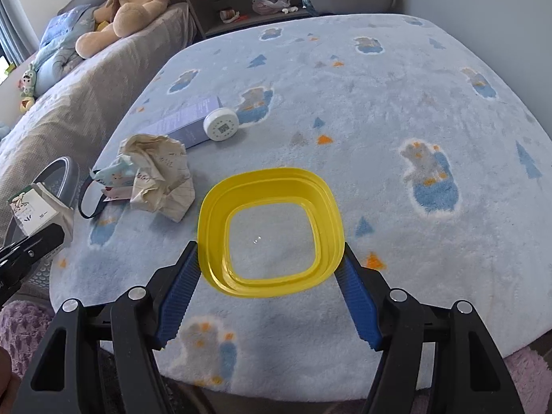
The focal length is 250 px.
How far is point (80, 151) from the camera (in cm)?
64.4
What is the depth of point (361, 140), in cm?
22.9
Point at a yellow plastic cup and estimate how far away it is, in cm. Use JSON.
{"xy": [244, 191], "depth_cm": 13.8}
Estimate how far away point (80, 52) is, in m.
0.992
